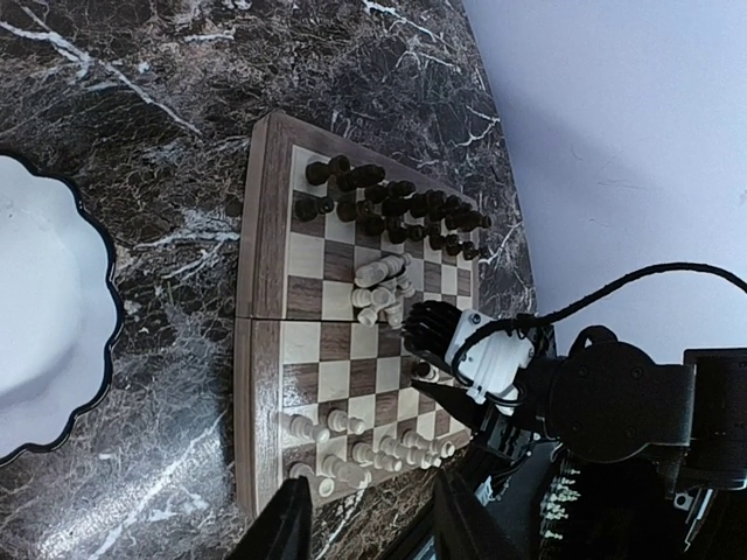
Is the dark ranks @ 397,204 positioned less than 400 millimetres from the arm's fingertips?
Yes.
